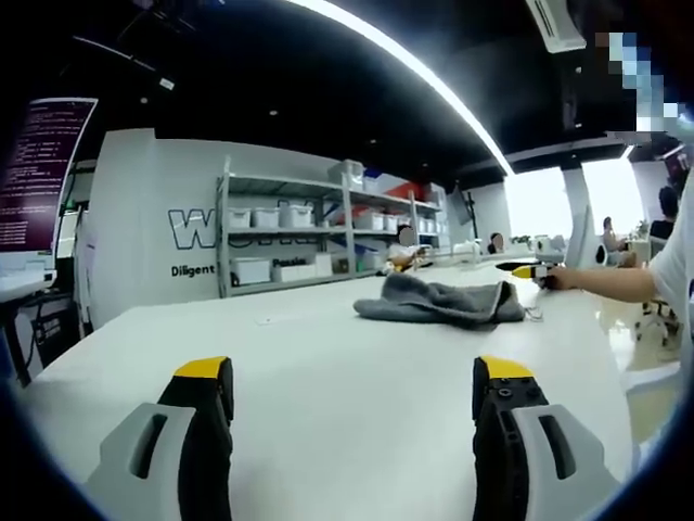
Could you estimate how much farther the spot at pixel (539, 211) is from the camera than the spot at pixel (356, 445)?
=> About 13.2 ft.
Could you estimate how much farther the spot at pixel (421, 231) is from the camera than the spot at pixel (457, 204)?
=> About 5.8 ft.
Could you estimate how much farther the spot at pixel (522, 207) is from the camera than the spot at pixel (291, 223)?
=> About 7.1 ft.
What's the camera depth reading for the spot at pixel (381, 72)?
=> About 6.0 ft.
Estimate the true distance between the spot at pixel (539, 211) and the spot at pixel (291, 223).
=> About 18.3 ft.
